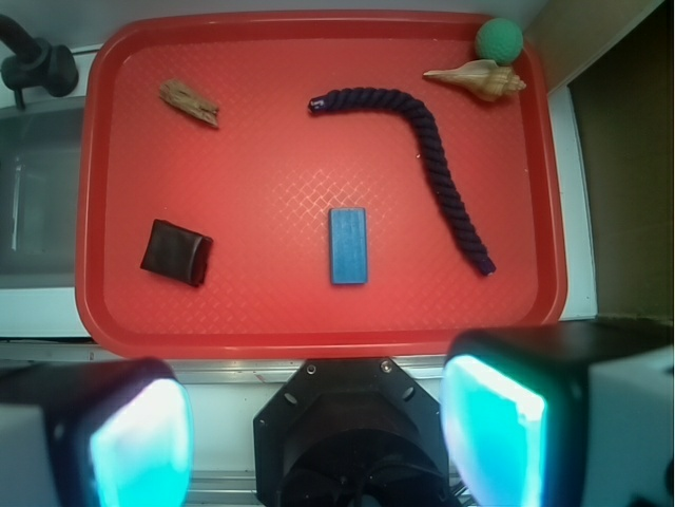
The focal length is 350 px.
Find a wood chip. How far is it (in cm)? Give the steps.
Pixel: (190, 102)
Edges: (162, 85), (216, 118)
Size in the image = √((216 - 162)² + (118 - 85)²) = 63 px
Real size ≈ 5.6 cm
Depth = focal length × real size / size in the image = 350 × 5.6 / 63 = 31.1 cm
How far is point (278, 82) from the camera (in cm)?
30.4
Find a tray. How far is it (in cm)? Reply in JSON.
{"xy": [316, 317], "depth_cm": 28.8}
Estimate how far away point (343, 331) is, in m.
0.288
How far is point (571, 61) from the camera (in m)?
0.263
